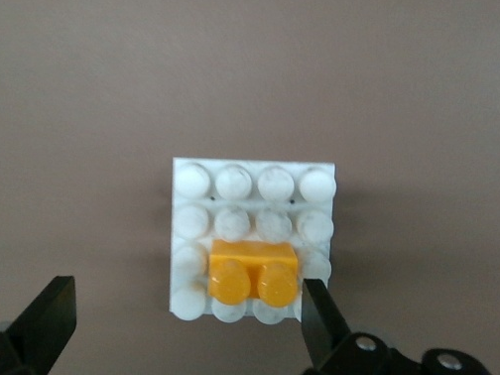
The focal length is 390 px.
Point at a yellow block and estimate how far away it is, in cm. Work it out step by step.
Location: (256, 270)
Opposite edges: (210, 271), (297, 275)
Size in the image = √((297 − 210)² + (275 − 271)²) = 87 px
Actual size ≈ 6.1 cm
Distance from the camera = focal length × actual size ÷ size in the image = 390 × 6.1 ÷ 87 = 27.3 cm
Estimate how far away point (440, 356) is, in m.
0.097
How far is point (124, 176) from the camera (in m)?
0.315
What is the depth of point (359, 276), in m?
0.314
